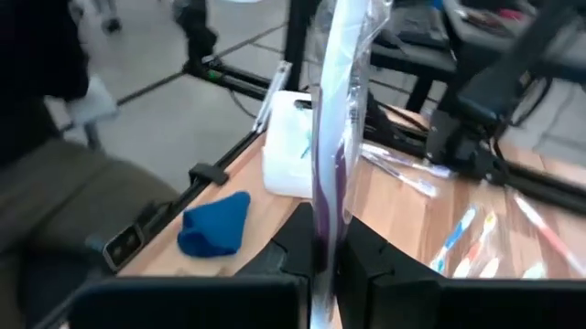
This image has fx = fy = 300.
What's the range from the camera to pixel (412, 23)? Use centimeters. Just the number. 99.8
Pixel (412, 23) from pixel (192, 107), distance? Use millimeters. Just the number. 1574
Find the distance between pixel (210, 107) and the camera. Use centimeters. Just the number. 214.2
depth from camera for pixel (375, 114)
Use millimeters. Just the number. 575
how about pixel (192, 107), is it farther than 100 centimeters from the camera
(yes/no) Yes
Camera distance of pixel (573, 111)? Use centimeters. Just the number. 278.4
